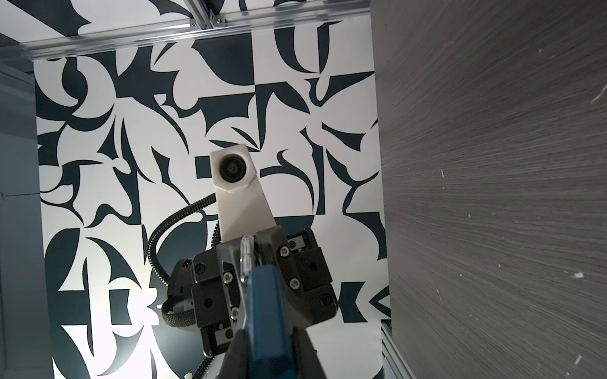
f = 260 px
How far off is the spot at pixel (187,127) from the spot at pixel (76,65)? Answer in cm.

Just about 36.5cm.

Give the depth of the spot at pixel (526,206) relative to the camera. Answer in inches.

Approximately 9.5in.

